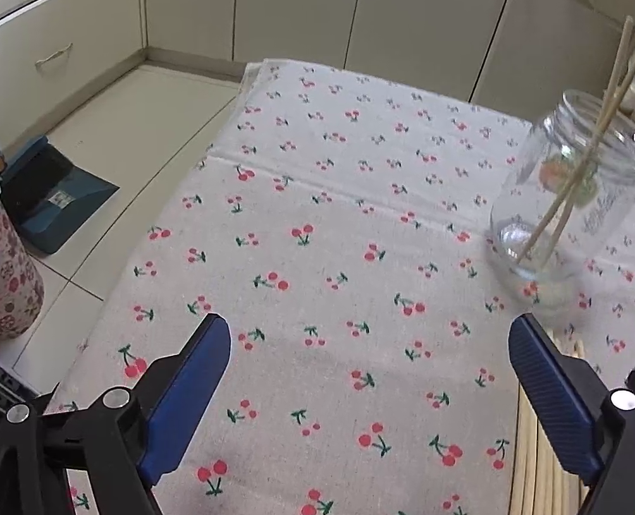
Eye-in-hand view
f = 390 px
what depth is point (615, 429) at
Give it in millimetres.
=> 58
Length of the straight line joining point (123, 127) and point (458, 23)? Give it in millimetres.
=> 969
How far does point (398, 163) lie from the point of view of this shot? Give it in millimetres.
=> 307
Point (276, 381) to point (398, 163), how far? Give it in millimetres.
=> 202
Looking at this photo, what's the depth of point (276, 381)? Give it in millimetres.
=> 187
